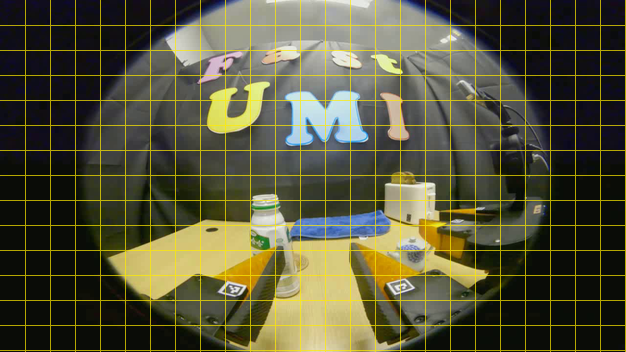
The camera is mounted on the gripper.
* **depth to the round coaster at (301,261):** 12.8 inches
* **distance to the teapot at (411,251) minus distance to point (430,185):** -10.8 inches
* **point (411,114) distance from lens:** 27.4 inches
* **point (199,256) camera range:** 12.0 inches
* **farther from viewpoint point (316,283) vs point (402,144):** Point (402,144)
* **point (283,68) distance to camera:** 25.9 inches
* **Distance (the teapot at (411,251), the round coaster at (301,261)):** 9.7 inches
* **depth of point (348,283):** 9.2 inches
